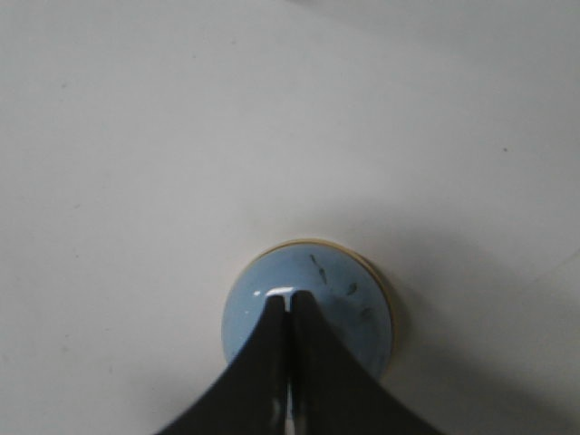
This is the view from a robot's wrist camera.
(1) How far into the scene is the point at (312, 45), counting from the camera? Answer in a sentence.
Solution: The point at (312, 45) sits about 186 millimeters away.
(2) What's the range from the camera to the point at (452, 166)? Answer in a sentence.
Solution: The depth is 175 millimeters.
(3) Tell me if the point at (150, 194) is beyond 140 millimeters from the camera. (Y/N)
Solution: Y.
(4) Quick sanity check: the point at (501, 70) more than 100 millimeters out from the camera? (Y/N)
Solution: Y.
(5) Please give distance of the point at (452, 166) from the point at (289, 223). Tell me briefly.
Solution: Best guess: 68 millimeters.
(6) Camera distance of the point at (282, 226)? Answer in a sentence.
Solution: It's about 180 millimeters away.
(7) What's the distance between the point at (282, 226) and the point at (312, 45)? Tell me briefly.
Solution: 76 millimeters
